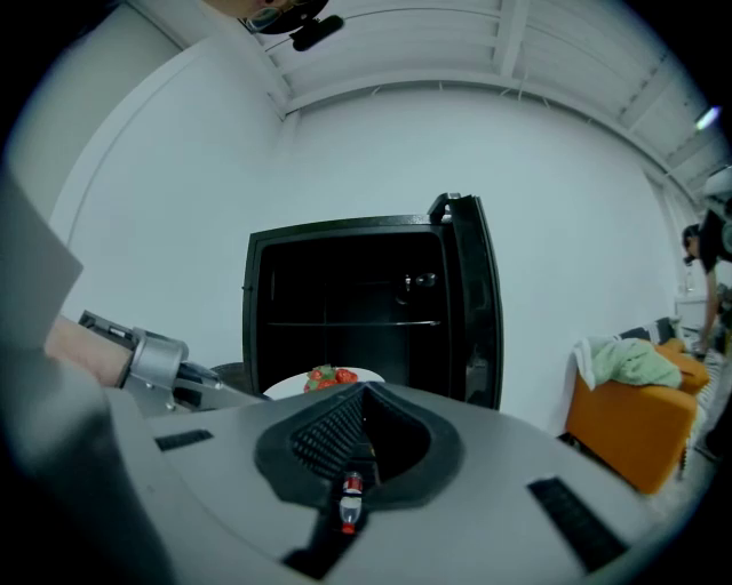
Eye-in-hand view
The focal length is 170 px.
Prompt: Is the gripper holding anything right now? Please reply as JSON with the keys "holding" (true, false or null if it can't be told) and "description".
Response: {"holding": null, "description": "A small bottle-shaped item with a red cap end and a red band appears at the gripper's dark central opening, but it isn't clear whether it is being gripped."}

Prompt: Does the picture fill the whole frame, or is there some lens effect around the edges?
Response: It has a wide fisheye look, with curved lines and dark, blacked-out corners.

Prompt: Identify the one closer to the camera: point (350, 147) or point (492, 218).
Response: Point (492, 218), I think.

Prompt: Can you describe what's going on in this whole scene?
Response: A wide-angle camera looks over a grey gripper toward an open black fridge-like cabinet with a shelf inside, standing against white walls. In front of it is a round white plate or surface with red, strawberry-like items on it. Off to the right there is an orange sofa with a pale green cloth draped over it, and a person in dark clothing is leaning over nearby.

Prompt: How far into the scene is point (508, 279), counting from the camera in millimetres?
Response: Point (508, 279) sits about 665 millimeters away.

Prompt: Point (399, 175) or the fridge seen at (343, 286): which one is nearer the camera?
Response: The fridge seen at (343, 286), it seems.

